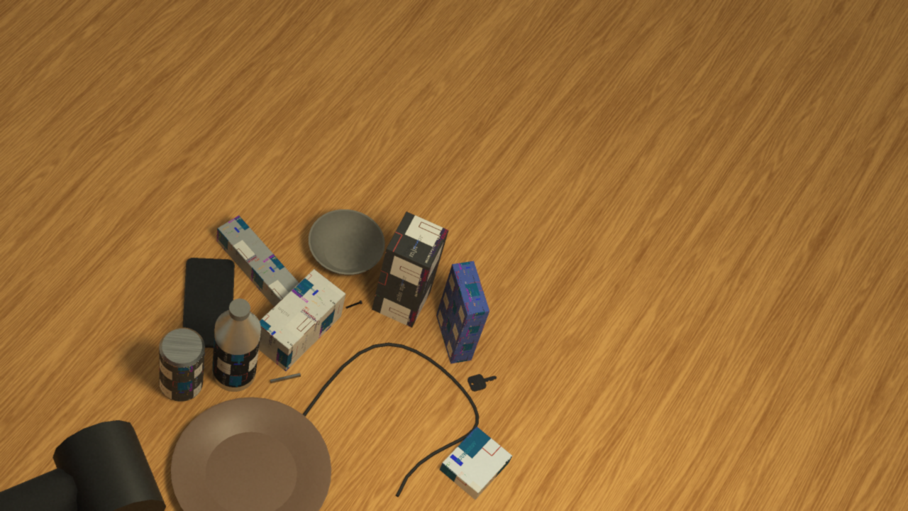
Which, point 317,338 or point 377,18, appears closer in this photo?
point 317,338

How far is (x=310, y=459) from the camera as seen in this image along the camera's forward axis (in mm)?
2285

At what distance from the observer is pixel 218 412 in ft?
7.529

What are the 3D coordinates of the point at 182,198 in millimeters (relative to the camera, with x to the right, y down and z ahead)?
(-446, -94, 2503)

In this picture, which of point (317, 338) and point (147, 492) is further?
point (317, 338)

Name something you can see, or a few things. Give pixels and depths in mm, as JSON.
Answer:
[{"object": "box", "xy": [409, 269], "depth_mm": 2312}]

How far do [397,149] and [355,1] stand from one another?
1.092ft

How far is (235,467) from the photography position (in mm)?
2268

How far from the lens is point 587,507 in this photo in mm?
2331

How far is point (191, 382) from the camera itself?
2264 mm

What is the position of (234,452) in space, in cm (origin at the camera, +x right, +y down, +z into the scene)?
(-32.9, 29.5, 228.0)

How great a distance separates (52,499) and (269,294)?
82.5cm

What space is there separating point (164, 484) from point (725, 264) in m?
1.017

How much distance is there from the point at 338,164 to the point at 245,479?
59.9 cm

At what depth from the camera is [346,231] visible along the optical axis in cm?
251.1

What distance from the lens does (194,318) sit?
2.382 meters

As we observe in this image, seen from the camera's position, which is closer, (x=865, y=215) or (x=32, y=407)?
(x=32, y=407)

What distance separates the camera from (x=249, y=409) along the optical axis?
7.571 ft
